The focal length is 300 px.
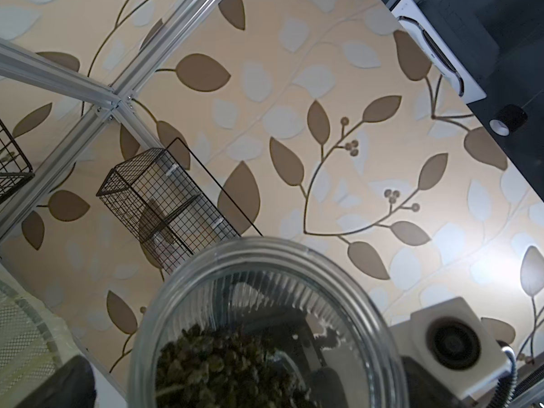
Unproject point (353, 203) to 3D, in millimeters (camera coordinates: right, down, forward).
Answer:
(168, -2, 662)

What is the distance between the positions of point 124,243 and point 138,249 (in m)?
0.034

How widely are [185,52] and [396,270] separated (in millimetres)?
622

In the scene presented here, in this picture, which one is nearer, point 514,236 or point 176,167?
point 176,167

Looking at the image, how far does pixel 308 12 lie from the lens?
2.013 ft

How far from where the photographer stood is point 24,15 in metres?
0.338

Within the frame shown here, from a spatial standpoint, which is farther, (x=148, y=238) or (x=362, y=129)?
(x=362, y=129)

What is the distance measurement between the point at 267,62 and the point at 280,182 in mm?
234

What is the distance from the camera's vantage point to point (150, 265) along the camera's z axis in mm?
677

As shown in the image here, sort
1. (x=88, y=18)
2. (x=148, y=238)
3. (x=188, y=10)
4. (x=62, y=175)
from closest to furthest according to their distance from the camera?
(x=88, y=18) → (x=148, y=238) → (x=188, y=10) → (x=62, y=175)

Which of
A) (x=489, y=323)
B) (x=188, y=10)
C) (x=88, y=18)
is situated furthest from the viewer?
(x=489, y=323)

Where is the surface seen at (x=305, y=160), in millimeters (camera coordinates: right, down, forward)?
(67, -85, 649)

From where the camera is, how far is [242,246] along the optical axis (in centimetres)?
9.5

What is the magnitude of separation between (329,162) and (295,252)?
22.62 inches

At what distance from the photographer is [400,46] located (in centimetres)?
62.6

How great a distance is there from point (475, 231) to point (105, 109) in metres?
0.804

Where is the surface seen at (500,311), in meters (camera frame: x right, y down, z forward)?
(0.479, 0.214, 0.698)

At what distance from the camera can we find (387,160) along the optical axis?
0.653 metres

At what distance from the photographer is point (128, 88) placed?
0.598 metres

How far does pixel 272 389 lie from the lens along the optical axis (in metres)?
0.085

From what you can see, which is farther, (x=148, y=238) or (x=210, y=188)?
(x=210, y=188)

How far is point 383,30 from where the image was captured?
24.46 inches

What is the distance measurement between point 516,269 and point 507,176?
0.608 feet
